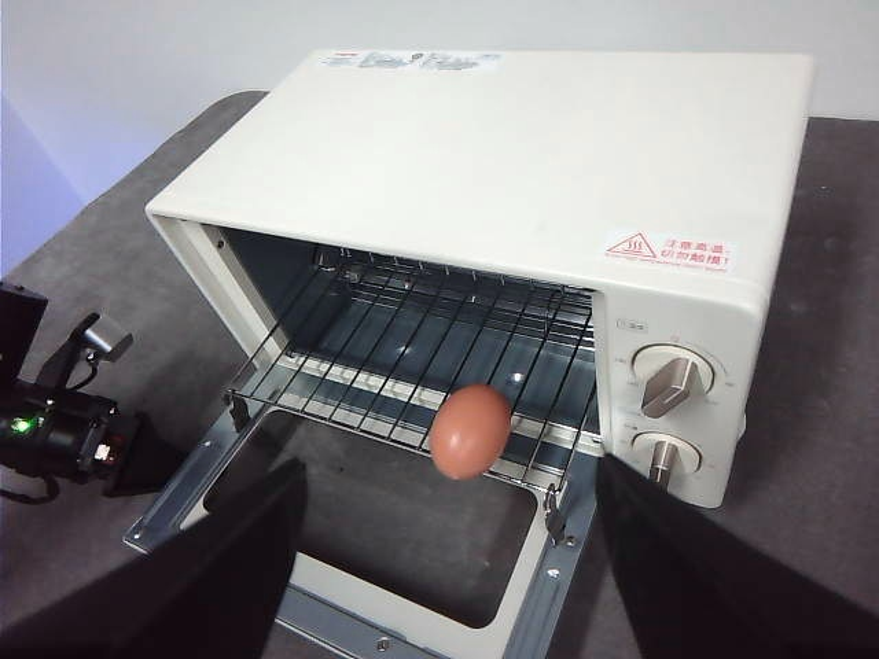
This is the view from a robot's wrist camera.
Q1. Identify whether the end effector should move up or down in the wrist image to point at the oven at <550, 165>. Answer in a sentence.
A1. In the wrist camera frame, the gripper points at the oven at <550, 165> by going up.

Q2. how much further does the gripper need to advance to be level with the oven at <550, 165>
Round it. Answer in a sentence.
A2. Along the gripper's pointing direction, the oven at <550, 165> lies ahead of the fingertips by 24 cm.

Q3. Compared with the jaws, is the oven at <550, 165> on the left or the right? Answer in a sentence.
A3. Compared with the jaws, the oven at <550, 165> is off to the right.

